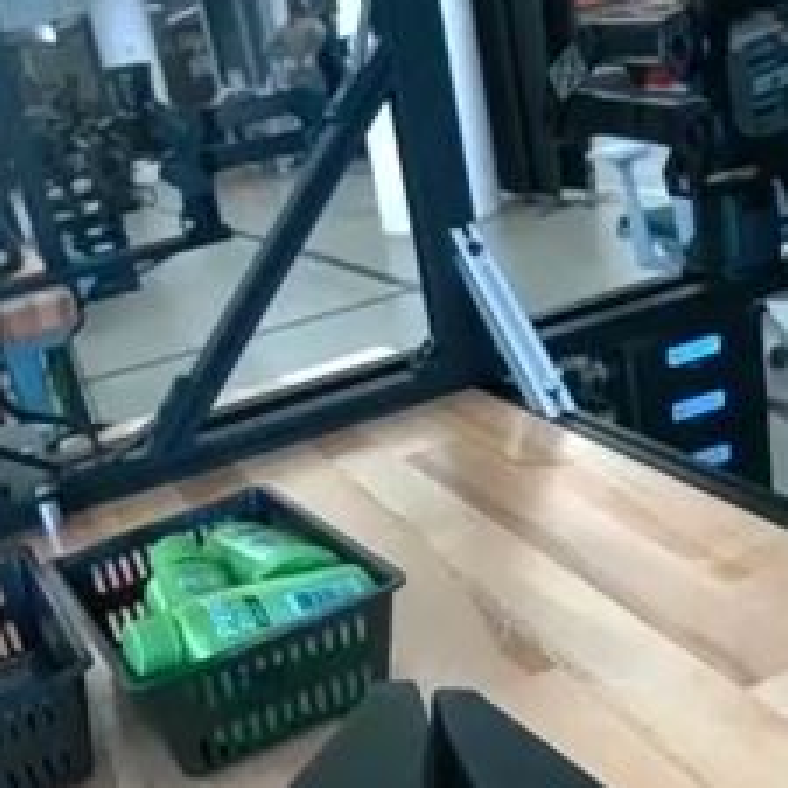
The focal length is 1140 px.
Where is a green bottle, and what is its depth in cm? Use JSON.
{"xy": [225, 621], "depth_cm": 43.3}
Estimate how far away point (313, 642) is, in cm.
42.2
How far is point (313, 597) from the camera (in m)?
0.440
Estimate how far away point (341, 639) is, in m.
0.427
